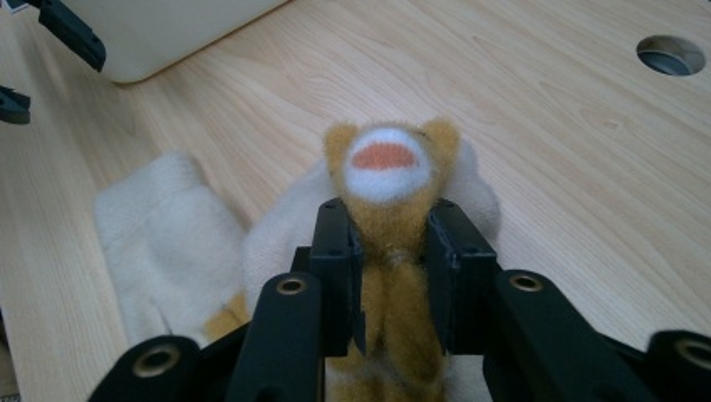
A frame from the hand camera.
Between the spot at pixel 381,77 and the spot at pixel 44,376, the one more in the foreground is the spot at pixel 44,376.
Between the spot at pixel 233,230 and the spot at pixel 376,113, the one more in the foreground is the spot at pixel 233,230.
Between the spot at pixel 527,196 and the spot at pixel 356,89, the one more in the foreground is the spot at pixel 527,196.
From where the picture was taken, the spot at pixel 379,59 is about 32.7 cm away.
Taking depth into account, the spot at pixel 381,77 and the spot at pixel 44,376 are 31.4 cm apart.
The segment joining the spot at pixel 376,113 and the spot at pixel 233,230 has a length of 14.6 cm.
